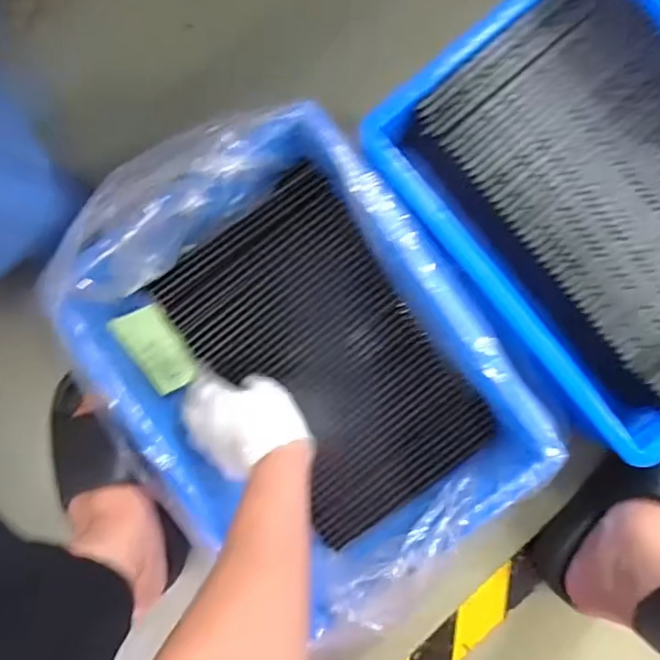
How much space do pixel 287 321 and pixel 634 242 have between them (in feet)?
1.150

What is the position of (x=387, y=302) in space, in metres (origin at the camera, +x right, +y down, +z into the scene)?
(0.062, -0.029, 0.601)

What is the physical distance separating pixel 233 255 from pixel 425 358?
23.3 cm

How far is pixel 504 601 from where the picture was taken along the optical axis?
608mm

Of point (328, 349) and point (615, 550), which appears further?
point (328, 349)

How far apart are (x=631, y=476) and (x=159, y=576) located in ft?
1.516

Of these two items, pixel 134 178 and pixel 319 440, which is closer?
pixel 134 178

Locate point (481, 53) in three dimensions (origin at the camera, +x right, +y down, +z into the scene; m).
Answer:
(0.143, -0.260, 0.527)

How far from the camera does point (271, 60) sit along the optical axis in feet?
2.322

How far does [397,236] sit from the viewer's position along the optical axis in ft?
1.686

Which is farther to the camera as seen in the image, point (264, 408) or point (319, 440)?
point (319, 440)

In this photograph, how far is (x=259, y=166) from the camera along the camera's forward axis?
1.768 ft

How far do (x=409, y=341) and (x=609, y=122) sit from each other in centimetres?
28.4

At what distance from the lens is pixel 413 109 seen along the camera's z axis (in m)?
0.523

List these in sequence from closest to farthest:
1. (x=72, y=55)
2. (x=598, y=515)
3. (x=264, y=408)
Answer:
(x=264, y=408), (x=598, y=515), (x=72, y=55)

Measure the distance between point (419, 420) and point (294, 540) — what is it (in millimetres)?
253

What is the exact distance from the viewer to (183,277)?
59.4 cm

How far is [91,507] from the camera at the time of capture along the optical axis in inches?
19.99

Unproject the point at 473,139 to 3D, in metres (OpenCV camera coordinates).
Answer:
(0.136, -0.180, 0.530)

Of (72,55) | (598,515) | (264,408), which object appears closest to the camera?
(264,408)

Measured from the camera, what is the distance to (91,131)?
0.630 m

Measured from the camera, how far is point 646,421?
53.6 cm

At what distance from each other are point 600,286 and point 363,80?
42.3 centimetres
